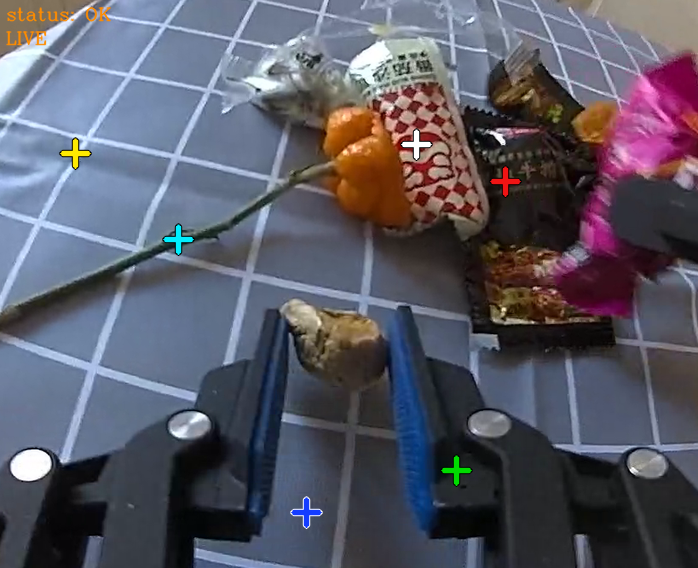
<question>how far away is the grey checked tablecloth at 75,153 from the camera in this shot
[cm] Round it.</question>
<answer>16 cm</answer>
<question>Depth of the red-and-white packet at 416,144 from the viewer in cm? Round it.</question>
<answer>16 cm</answer>
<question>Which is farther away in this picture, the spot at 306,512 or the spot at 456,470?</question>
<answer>The spot at 306,512</answer>
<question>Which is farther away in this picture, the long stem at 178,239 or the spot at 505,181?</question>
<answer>The spot at 505,181</answer>
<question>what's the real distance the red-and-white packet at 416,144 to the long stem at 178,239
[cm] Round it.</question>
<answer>8 cm</answer>
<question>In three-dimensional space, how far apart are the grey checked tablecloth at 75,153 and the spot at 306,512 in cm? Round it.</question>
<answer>13 cm</answer>
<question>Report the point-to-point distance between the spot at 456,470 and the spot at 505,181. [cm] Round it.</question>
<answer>12 cm</answer>
